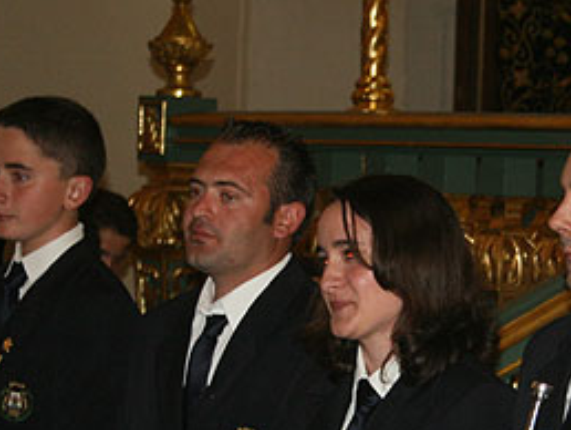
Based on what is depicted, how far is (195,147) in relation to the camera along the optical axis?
275 inches

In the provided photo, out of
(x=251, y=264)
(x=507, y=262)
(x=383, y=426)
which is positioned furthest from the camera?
(x=507, y=262)

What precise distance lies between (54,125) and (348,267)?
1.25 m

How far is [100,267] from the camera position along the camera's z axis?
4.80 m

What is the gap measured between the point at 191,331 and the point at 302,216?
0.36 m

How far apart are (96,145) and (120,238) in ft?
7.70

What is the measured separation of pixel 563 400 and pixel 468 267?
44 centimetres

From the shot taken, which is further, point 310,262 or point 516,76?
point 516,76

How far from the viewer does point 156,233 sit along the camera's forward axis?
6.83 meters

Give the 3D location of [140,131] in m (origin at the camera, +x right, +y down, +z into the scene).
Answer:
(-0.51, -0.29, 7.15)

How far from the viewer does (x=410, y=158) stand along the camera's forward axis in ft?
22.0

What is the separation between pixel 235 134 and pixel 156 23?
6749 mm

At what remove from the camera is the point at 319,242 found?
12.5ft

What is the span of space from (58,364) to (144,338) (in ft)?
0.92

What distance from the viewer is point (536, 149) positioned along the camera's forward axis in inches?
251

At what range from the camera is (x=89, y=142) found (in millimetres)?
4827

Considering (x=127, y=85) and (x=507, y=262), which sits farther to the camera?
(x=127, y=85)

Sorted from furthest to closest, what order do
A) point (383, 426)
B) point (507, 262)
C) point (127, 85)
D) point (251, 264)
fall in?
1. point (127, 85)
2. point (507, 262)
3. point (251, 264)
4. point (383, 426)

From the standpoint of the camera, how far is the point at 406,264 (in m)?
3.72

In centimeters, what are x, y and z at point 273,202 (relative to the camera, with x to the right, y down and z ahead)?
(-3, -3, 442)

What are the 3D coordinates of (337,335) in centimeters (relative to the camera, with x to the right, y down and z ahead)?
(10, 23, 379)

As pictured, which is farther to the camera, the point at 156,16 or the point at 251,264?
the point at 156,16

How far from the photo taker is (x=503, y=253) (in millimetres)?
6458
